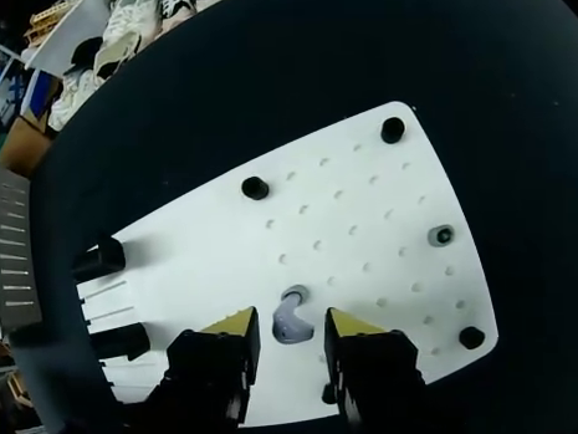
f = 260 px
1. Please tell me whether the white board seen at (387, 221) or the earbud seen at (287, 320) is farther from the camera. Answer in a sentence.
Between the white board seen at (387, 221) and the earbud seen at (287, 320), the greater distance from the camera belongs to the white board.
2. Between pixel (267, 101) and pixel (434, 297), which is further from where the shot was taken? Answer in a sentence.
In this photo, of pixel (434, 297) and pixel (267, 101), the more distant one is pixel (267, 101).
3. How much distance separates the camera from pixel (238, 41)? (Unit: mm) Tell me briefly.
From the lens, pixel (238, 41) is about 176 millimeters away.
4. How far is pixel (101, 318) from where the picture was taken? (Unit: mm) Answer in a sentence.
Judging by eye, pixel (101, 318) is 168 millimeters from the camera.
